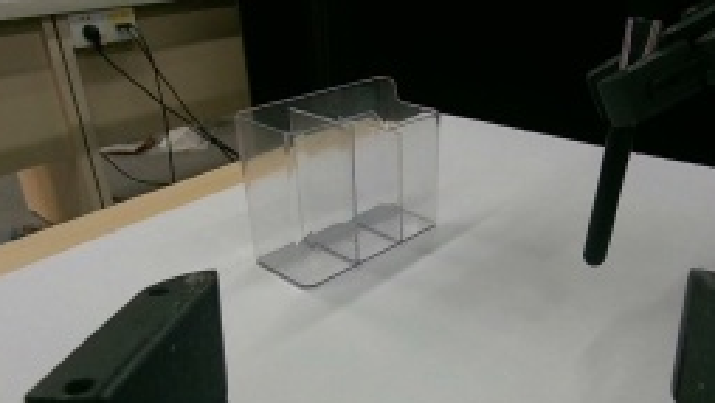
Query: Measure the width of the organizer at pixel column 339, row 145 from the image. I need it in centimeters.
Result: Maybe 13.2 cm.
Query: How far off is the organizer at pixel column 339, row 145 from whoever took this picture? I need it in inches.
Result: It's roughly 14.0 in from the lens.
